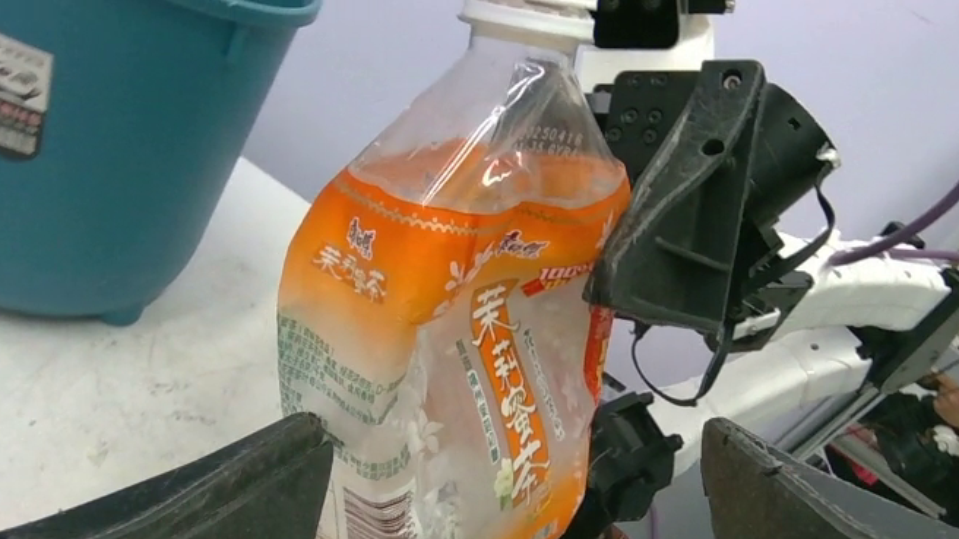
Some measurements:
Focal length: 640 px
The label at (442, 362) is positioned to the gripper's left.
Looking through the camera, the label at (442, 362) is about fifteen centimetres away.
